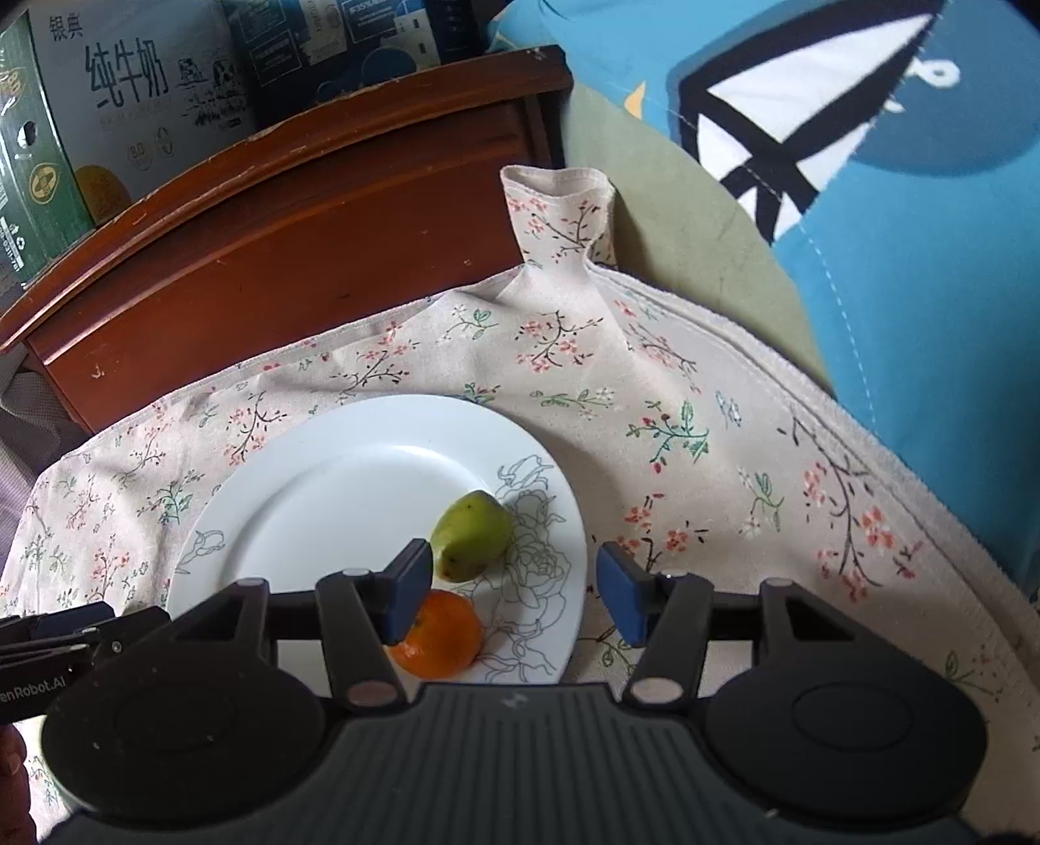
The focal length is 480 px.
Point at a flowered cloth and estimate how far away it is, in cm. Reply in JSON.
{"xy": [699, 453], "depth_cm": 20.4}
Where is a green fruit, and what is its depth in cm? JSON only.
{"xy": [471, 535], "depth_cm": 16.9}
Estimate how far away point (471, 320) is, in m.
0.30
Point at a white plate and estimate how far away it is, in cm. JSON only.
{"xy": [366, 476], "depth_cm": 22.9}
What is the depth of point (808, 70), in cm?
6.7
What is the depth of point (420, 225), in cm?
28.5
